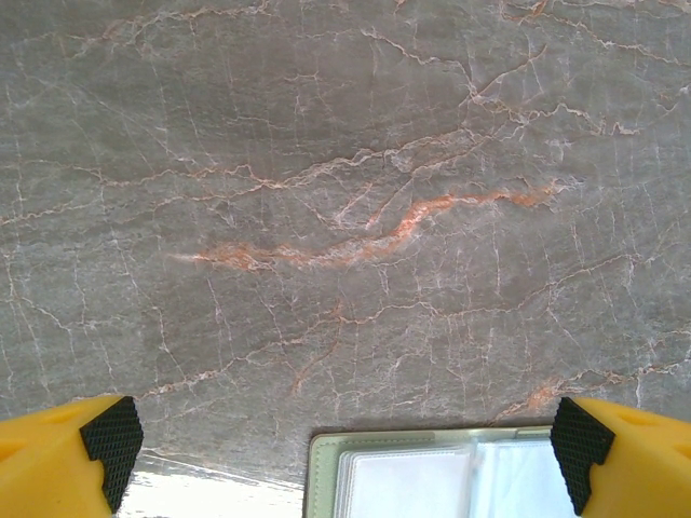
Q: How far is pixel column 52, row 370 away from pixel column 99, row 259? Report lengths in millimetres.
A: 46
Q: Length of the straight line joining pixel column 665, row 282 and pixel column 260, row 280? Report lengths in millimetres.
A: 214
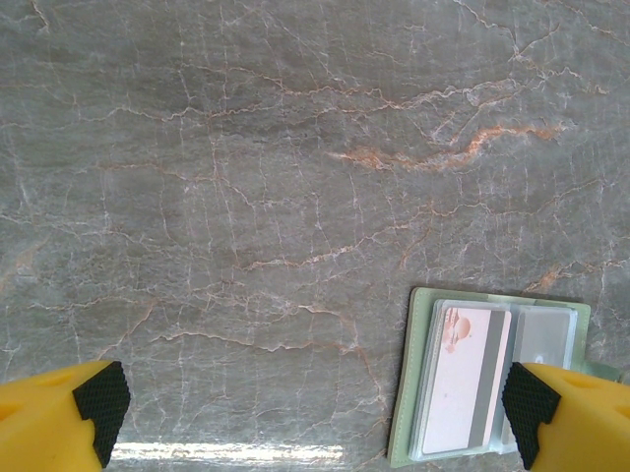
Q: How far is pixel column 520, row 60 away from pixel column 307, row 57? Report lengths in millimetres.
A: 147
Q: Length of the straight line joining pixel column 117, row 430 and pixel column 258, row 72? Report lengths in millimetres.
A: 153
